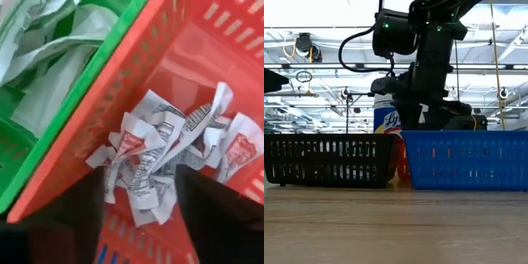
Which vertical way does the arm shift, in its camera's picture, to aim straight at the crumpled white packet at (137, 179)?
down
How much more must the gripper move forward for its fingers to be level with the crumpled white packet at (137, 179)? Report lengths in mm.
19 millimeters
